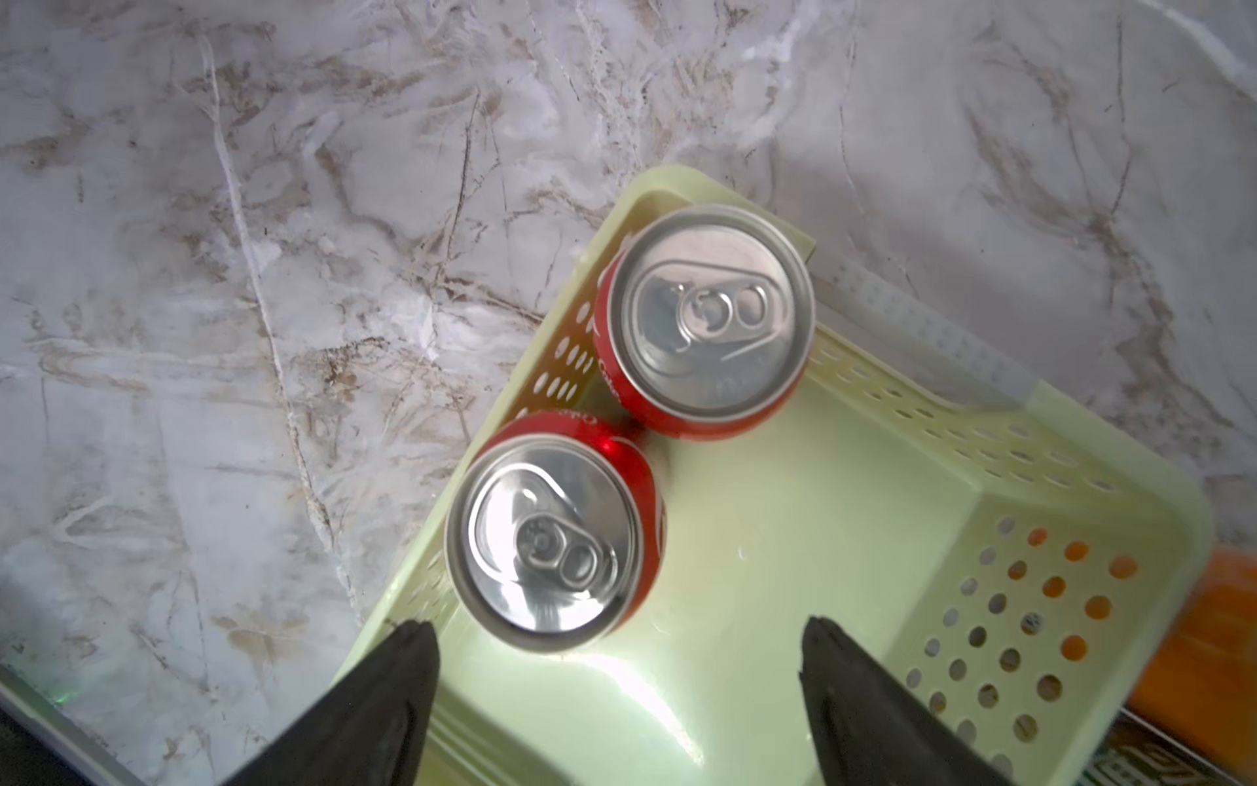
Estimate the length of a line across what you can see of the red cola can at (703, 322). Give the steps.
Real span: about 5.9 cm
Edges: (594, 322), (814, 322)
Span in pixels = 814 - 594 = 220 px
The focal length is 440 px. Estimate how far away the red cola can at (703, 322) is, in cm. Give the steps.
Distance = focal length * real span / span in pixels = 440 * 5.9 / 220 = 11.8 cm
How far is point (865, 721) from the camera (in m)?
0.07
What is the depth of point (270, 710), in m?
0.25
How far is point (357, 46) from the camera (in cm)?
25.9
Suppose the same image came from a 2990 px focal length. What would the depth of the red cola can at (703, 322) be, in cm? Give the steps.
Distance = focal length * real span / span in pixels = 2990 * 5.9 / 220 = 80.2 cm
